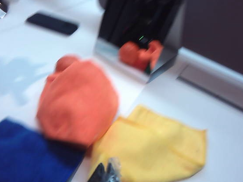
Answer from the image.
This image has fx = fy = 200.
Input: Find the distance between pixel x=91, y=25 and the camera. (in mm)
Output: 728 mm.
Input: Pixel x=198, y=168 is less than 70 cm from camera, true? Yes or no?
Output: Yes.
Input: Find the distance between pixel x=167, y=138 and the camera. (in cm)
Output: 40.9 cm.
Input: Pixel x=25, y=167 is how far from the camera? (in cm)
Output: 32.4 cm.
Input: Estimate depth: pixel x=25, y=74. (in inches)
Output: 19.9 in.
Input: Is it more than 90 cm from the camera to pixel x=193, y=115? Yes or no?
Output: No.
